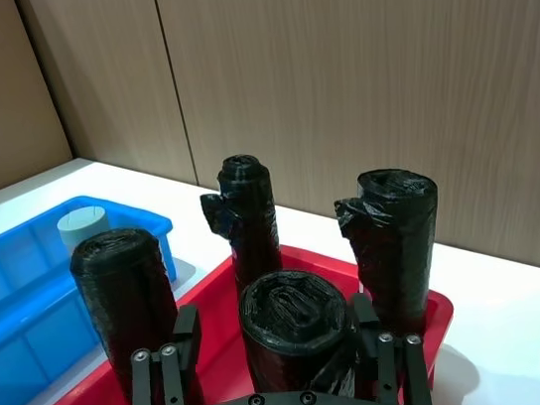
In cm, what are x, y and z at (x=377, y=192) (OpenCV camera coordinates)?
(5.9, -0.6, 21.6)

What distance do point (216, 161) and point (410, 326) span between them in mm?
415

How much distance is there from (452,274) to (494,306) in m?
0.050

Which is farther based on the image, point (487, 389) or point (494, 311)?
point (494, 311)

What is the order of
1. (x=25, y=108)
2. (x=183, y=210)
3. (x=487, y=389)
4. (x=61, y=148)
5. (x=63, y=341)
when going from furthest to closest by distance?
(x=61, y=148) → (x=25, y=108) → (x=183, y=210) → (x=63, y=341) → (x=487, y=389)

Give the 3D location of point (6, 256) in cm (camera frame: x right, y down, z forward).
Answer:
(-29.1, 6.0, 42.7)

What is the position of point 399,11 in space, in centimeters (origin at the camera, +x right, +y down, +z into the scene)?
(11.8, -17.4, 35.0)

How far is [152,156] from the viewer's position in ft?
2.271

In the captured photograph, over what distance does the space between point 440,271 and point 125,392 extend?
30.7 centimetres

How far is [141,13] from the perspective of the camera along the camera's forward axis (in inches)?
21.55

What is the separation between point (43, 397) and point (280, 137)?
36.2 cm

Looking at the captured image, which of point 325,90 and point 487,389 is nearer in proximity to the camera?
point 487,389

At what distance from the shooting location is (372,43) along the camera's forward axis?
0.377 metres

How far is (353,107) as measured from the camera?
42.1cm

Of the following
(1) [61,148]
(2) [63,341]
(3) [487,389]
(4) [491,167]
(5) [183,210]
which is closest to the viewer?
(3) [487,389]

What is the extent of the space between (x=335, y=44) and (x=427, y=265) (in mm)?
269

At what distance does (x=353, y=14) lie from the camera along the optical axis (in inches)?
14.76

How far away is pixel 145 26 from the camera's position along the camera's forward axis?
0.554m

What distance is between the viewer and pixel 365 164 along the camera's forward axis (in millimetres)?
443

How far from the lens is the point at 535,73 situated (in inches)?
12.29

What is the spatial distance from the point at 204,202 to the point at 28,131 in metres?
0.670

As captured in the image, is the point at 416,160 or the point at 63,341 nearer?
the point at 63,341

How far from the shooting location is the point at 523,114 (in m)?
0.330
